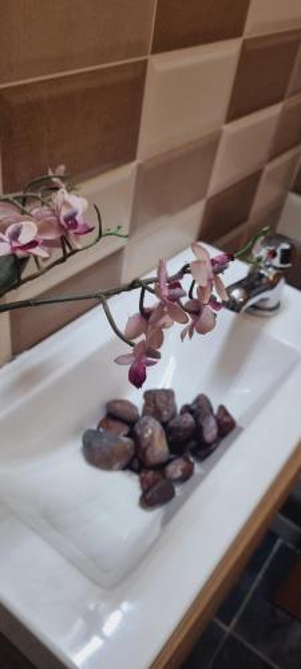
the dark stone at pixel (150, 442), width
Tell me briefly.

It's about 28 mm across.

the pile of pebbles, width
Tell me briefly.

It's about 147 mm across.

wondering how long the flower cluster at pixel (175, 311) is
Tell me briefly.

Best guess, 103 mm.

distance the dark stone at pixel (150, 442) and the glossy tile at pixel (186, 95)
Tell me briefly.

About 336 mm.

